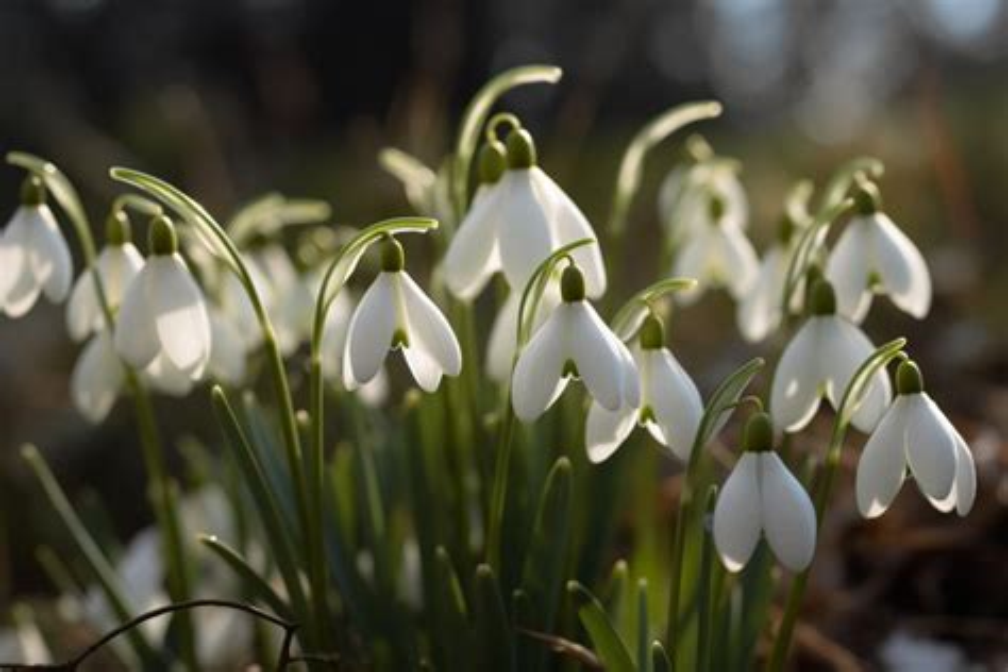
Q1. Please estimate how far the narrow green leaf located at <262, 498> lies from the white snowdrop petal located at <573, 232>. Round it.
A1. 7 cm

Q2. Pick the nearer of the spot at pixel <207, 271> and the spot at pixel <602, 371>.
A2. the spot at pixel <602, 371>

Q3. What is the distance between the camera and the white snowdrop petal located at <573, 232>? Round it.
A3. 36 cm

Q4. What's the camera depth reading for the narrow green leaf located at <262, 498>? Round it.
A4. 36 cm

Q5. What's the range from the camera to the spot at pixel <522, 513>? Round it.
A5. 38 cm

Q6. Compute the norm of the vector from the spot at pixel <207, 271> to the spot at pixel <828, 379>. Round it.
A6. 13 cm

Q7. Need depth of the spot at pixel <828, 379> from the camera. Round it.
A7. 34 cm

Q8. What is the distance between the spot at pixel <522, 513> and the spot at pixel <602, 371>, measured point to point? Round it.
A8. 7 cm

